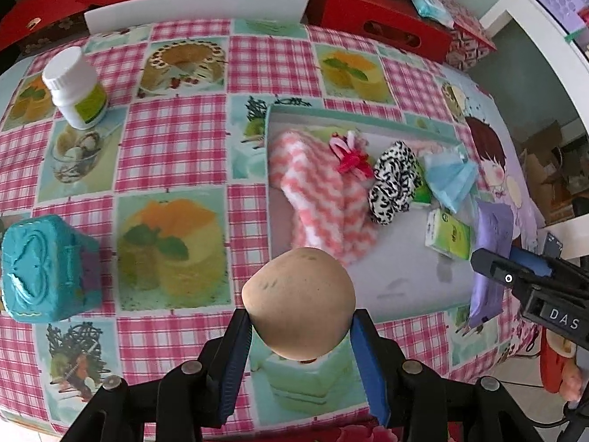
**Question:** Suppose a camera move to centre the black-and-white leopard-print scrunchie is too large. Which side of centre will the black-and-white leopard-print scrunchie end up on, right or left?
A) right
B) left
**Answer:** B)

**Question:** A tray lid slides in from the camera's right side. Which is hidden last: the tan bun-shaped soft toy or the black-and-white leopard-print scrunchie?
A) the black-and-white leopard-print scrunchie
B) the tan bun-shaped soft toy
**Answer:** B)

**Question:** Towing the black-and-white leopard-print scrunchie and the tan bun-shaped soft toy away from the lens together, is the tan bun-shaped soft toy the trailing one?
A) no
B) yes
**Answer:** B)

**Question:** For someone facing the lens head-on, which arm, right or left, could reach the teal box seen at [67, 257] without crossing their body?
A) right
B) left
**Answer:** A)

